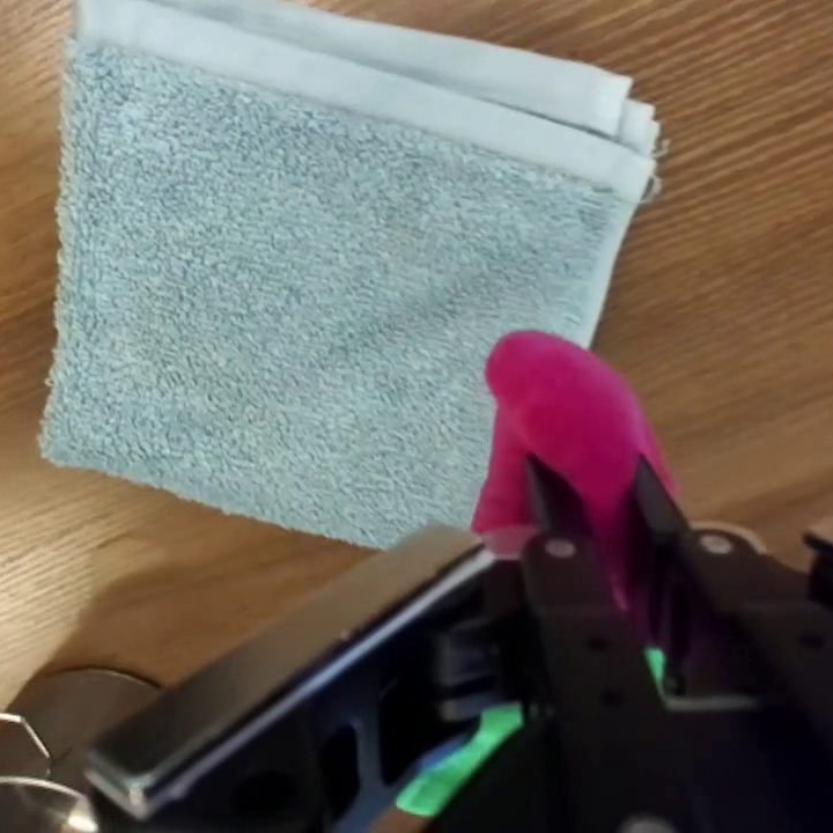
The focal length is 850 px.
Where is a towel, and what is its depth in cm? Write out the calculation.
Position in the image: (356, 186)
Edge pixels: (58, 219), (594, 329)
Size in pixels = sqrt((594 - 58)**2 + (329 - 219)**2) = 547 px
Real size ~ 18.1 cm
Depth = focal length * real size / size in pixels = 850 * 18.1 / 547 = 28.1 cm
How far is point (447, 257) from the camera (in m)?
0.272
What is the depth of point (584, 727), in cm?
8.7
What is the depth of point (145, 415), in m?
0.302
